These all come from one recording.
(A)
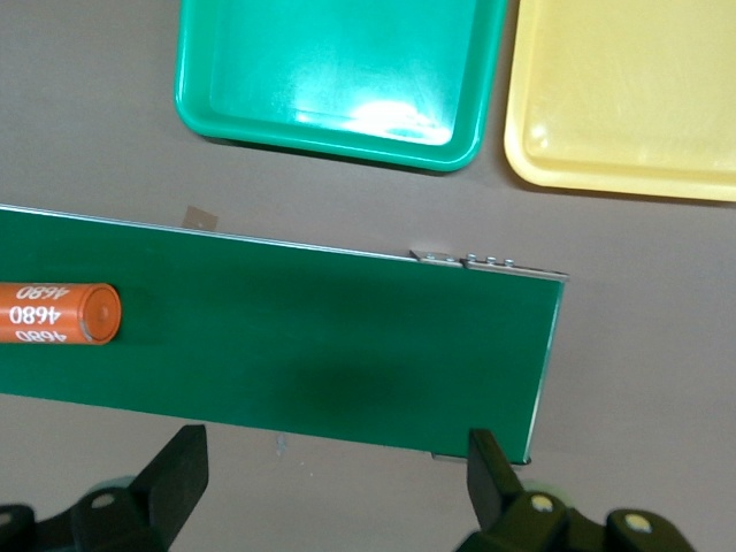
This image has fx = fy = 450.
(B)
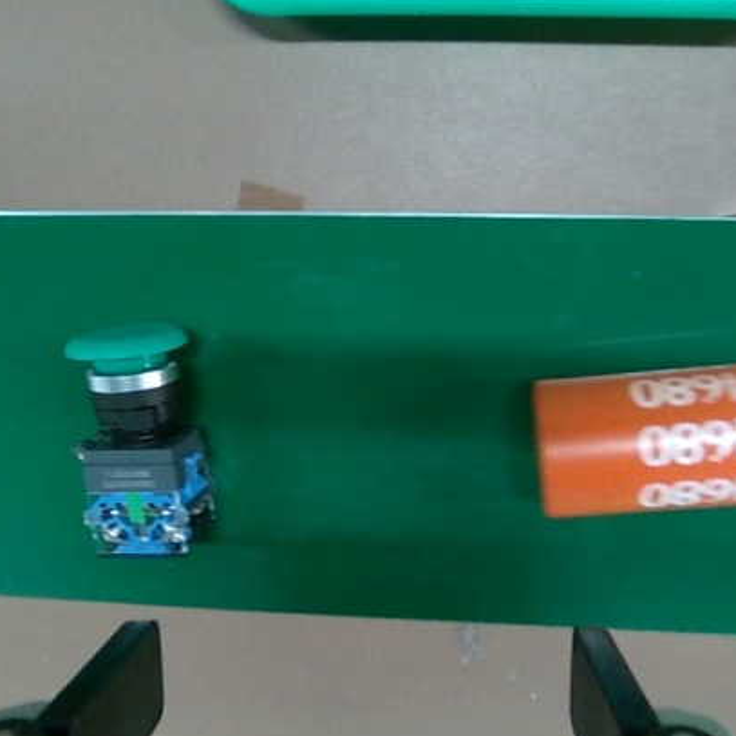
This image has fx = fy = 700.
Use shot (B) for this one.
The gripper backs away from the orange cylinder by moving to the left.
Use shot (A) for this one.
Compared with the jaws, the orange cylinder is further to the left in the image.
